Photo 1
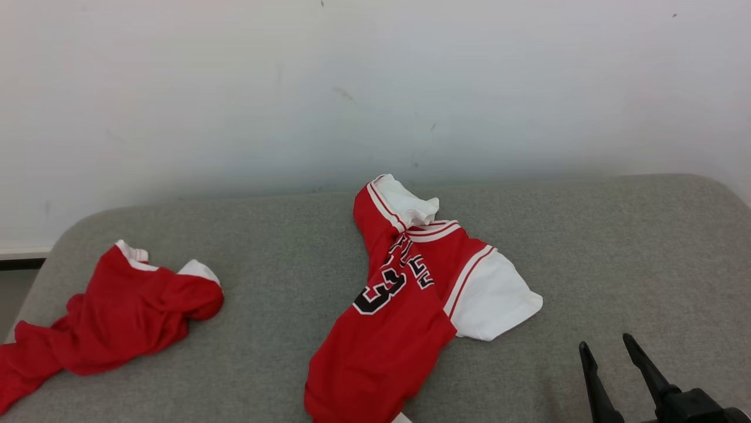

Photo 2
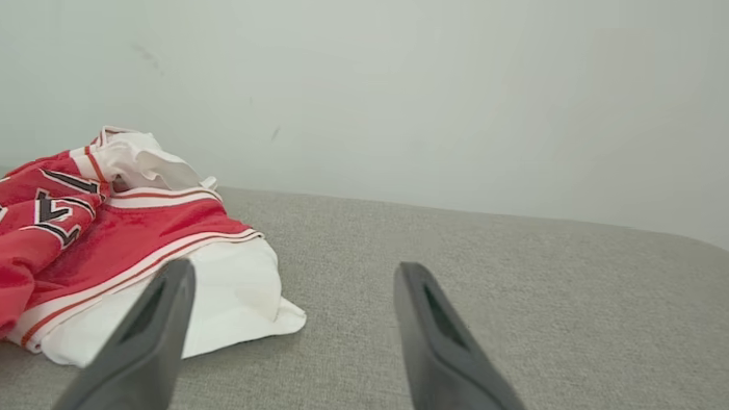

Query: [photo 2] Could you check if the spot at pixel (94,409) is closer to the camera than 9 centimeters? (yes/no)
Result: Yes.
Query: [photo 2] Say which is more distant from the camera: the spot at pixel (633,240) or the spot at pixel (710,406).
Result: The spot at pixel (633,240).
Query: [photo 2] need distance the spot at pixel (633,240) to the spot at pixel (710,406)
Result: Approximately 20.1 centimeters.
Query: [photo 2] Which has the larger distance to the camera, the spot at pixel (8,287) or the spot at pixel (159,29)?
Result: The spot at pixel (159,29).
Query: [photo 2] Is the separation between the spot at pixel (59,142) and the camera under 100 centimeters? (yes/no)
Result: Yes.
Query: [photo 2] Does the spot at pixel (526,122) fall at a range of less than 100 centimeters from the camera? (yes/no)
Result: Yes.
